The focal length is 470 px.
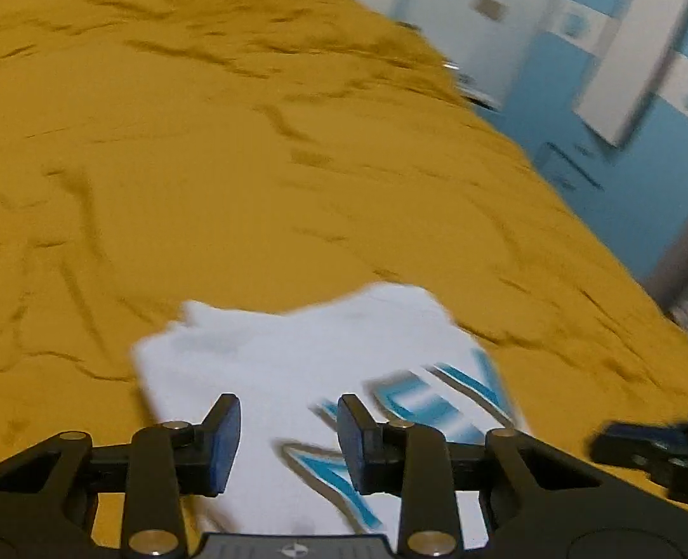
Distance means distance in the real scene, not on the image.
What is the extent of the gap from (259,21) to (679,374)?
4.218 feet

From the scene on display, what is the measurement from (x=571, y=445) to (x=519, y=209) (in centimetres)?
49.9

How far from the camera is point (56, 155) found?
433 millimetres

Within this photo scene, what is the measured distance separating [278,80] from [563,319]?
0.698m

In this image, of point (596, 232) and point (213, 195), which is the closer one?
point (213, 195)

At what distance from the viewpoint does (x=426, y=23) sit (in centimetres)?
185.9

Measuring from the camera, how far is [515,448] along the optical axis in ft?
0.301

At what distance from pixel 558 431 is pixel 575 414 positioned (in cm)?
4.3

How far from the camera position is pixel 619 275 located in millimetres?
756

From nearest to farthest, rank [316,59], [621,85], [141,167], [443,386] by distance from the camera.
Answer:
[443,386]
[141,167]
[316,59]
[621,85]

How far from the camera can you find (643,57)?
1.428 meters

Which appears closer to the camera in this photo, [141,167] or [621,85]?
[141,167]

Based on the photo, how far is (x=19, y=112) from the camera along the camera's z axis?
47.7cm

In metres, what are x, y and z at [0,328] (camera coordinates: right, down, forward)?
(-0.239, 0.034, 0.262)

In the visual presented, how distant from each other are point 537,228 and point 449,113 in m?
0.575

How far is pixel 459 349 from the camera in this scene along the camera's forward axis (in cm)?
38.6

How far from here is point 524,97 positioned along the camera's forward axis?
2.087m

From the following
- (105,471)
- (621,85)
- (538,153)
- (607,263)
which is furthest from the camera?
(538,153)

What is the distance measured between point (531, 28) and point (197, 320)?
7.685ft

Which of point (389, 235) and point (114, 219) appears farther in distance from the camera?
point (389, 235)

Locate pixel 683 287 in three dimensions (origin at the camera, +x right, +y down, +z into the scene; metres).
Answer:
(1.422, 0.019, 1.573)

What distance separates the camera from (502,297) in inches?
20.98

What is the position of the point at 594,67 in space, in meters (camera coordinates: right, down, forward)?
(1.112, -0.915, 1.682)
